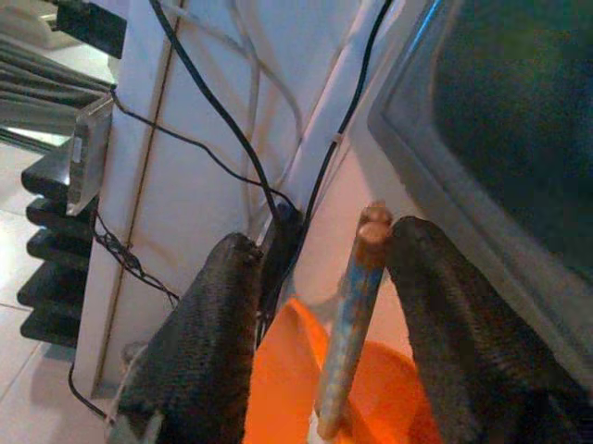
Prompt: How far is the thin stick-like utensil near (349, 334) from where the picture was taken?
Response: 103 mm

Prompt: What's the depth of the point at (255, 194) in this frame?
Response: 445 mm

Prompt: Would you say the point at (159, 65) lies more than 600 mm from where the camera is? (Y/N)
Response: N

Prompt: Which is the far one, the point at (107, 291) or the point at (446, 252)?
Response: the point at (107, 291)

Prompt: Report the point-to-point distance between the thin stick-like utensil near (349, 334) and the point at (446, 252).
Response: 37 mm

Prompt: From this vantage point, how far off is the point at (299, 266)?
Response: 419 mm

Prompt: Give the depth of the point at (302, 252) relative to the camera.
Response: 427 mm

